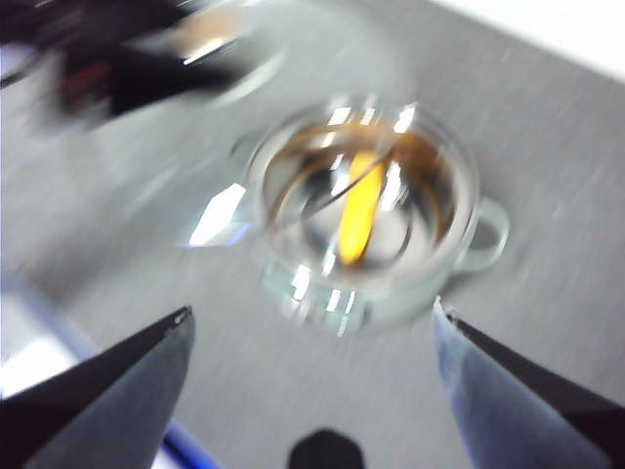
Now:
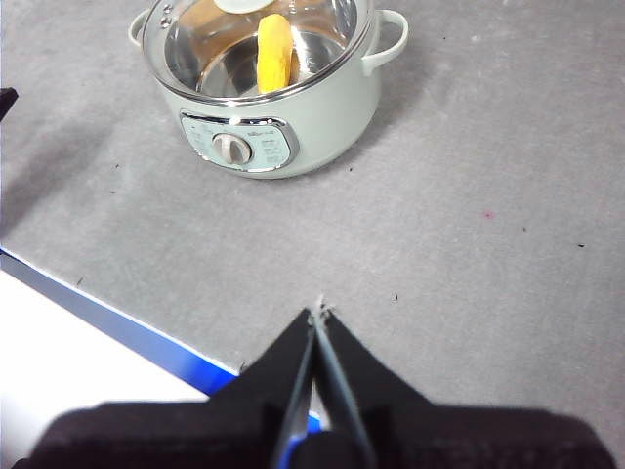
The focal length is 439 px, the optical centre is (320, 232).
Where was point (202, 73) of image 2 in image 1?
[288, 197]
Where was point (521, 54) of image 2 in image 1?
[601, 244]
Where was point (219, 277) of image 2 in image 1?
[263, 414]
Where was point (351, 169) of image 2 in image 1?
[410, 328]
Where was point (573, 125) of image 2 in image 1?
out of view
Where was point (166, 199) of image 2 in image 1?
[225, 310]
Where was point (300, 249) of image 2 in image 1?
[346, 406]
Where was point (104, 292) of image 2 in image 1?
hidden
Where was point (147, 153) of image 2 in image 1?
[215, 251]
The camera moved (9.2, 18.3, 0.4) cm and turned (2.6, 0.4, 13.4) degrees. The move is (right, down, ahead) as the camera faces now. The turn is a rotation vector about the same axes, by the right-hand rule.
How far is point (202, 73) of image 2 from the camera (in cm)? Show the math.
Same point in image 1: (288, 197)
Lens distortion: small
With the camera's turn undone = (288, 197) rotated by (-2.6, -0.4, -13.4) degrees = (280, 225)
Disparity in y = 225 - 73 = 152 px
Pixels from centre = 225 - 232 = -7 px
Depth = (focal length * move down - pixels from centre * move ahead) / disparity = (439 * 18.3 - (-7) * 0.4) / 152 = (8033.7 - (-2.8)) / 152 = 8036.5 / 152 = 52.9 cm
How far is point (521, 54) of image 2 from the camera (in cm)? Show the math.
Same point in image 1: (601, 244)
Lens distortion: small
With the camera's turn undone = (601, 244) rotated by (-2.6, -0.4, -13.4) degrees = (594, 199)
Disparity in y = 199 - 54 = 145 px
Pixels from centre = 199 - 232 = -33 px
Depth = (focal length * move down - pixels from centre * move ahead) / disparity = (439 * 18.3 - (-33) * 0.4) / 145 = (8033.7 - (-13.2)) / 145 = 8046.9 / 145 = 55.5 cm
